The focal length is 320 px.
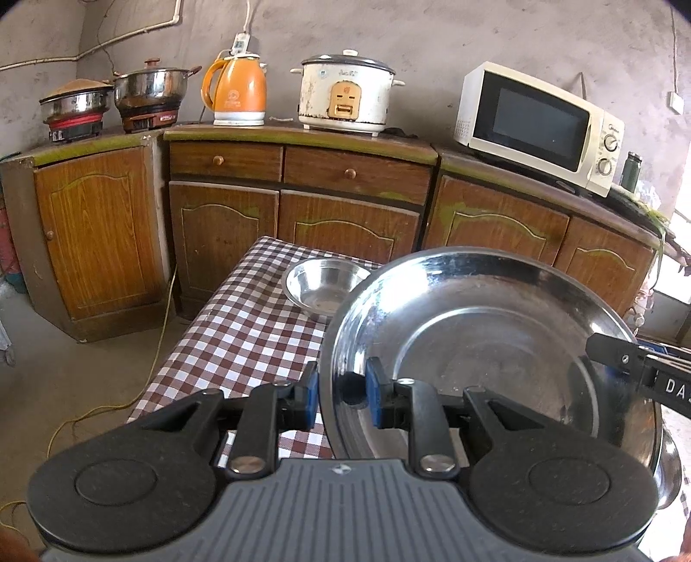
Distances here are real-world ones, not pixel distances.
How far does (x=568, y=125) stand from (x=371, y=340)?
0.86 metres

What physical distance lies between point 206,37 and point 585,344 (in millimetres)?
1564

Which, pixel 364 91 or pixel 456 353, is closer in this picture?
pixel 456 353

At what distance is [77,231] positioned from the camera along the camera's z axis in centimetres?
70.4

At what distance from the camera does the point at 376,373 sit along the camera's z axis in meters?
0.12

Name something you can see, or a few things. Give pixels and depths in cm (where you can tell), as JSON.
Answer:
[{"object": "yellow cord", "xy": [159, 344]}, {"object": "checked table", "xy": [241, 329], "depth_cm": 46.4}, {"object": "small steel bowl", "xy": [323, 286], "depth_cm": 55.9}]

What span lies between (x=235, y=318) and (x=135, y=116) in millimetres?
880

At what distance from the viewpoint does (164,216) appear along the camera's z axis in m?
0.89

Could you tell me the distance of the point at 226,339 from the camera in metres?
0.44

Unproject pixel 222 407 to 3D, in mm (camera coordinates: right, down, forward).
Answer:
(-37, 34, 88)

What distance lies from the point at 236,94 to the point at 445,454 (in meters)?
0.99

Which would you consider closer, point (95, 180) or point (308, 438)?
point (308, 438)

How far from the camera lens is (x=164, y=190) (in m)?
0.85

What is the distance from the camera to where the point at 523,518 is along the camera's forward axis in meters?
0.04

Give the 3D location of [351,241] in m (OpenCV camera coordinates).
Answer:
(0.021, -0.139, 0.835)

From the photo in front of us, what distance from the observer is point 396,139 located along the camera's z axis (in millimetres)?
858

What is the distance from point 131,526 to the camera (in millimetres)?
35

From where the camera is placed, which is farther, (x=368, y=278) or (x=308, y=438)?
(x=308, y=438)
